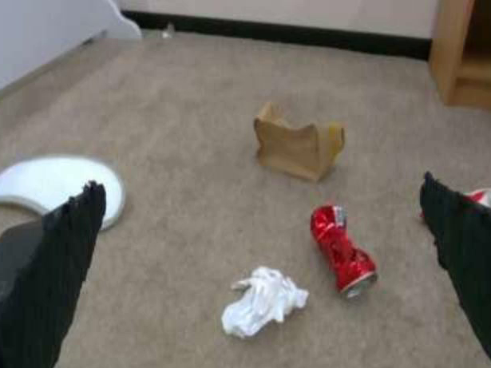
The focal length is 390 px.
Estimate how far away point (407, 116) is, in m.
0.976
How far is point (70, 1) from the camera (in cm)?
124.2
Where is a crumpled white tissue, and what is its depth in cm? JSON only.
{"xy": [263, 300], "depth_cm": 51.2}
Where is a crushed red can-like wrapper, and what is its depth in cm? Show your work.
Pixel: (342, 251)
Opposite edges: (321, 206), (359, 283)
Span in the image = sqrt((359 - 321)**2 + (283 - 206)**2) = 86 px
Real span ~ 12.0 cm
Distance from the camera = focal length * real span / span in the image = 390 * 12.0 / 86 = 54.4 cm
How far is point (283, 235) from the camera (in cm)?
64.2
